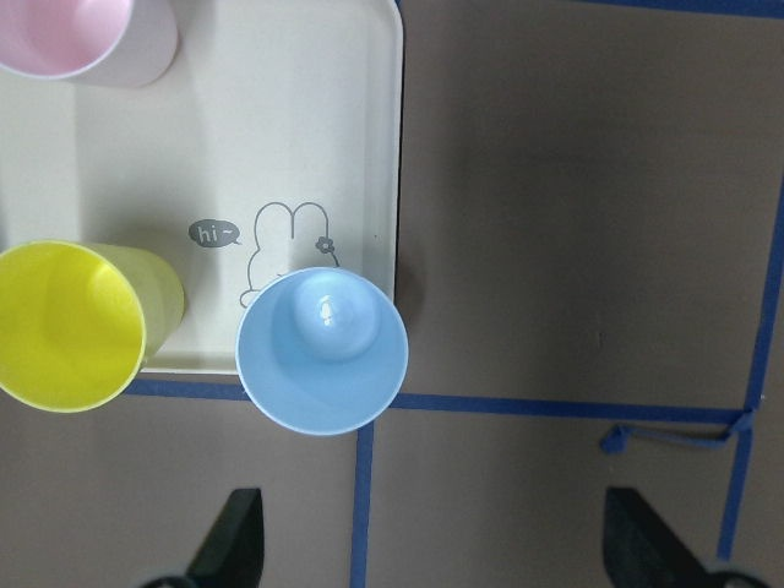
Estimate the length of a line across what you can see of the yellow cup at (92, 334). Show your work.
Actual size ≈ 7.2 cm
Opposite edges: (92, 245), (92, 408)
Size in the image = 408 − 245 = 163 px
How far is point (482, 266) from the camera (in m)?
0.33
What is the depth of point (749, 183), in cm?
32.1
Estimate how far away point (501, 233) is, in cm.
32.3
